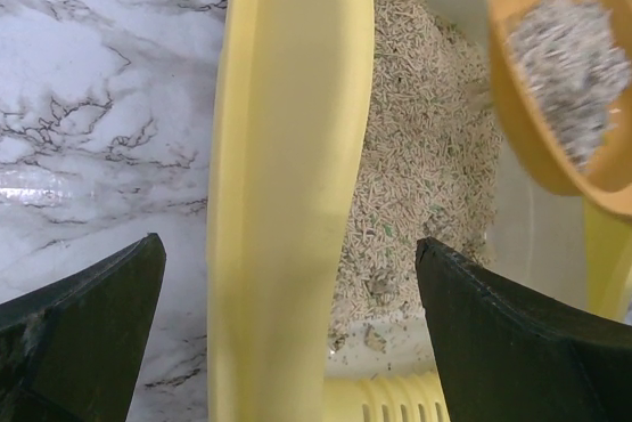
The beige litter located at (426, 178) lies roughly 21.6 centimeters from the fingertips.
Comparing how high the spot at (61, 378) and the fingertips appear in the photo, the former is lower.
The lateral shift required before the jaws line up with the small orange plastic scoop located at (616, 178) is 14.5 centimeters right.
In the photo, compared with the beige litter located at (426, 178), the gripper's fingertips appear lower.
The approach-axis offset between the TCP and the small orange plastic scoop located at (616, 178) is 5.0 centimeters.
